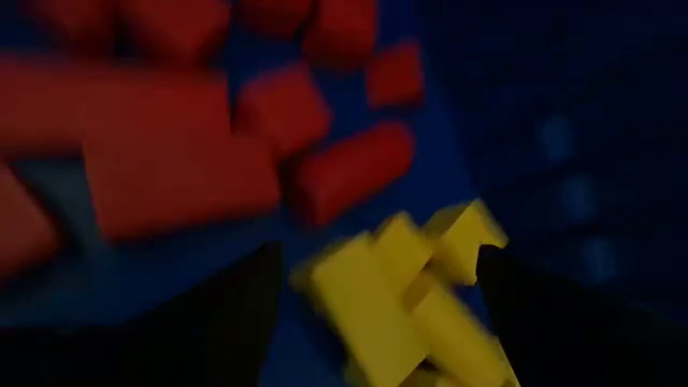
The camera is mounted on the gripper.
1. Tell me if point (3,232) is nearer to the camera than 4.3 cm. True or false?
False.
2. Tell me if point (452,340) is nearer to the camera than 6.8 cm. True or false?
False.
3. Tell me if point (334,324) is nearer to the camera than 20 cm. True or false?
True.
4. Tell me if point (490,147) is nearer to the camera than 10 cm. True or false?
False.
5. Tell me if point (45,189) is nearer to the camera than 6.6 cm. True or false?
False.
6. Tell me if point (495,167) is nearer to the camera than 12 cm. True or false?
False.
